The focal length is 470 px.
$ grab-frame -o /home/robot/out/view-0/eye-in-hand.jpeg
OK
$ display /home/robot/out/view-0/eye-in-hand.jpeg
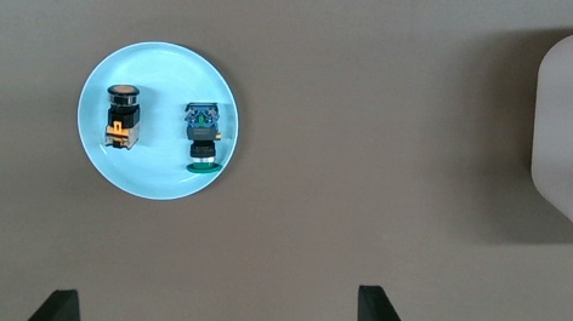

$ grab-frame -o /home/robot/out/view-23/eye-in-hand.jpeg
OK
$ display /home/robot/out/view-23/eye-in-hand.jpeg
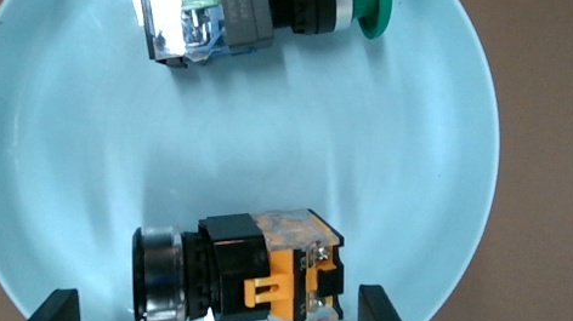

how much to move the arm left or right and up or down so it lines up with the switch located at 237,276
0.6 centimetres to the right and 1.4 centimetres up in the tool frame.
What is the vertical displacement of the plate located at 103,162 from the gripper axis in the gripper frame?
I'd say 4.5 centimetres up.
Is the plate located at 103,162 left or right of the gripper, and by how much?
4.5 centimetres to the left, approximately.
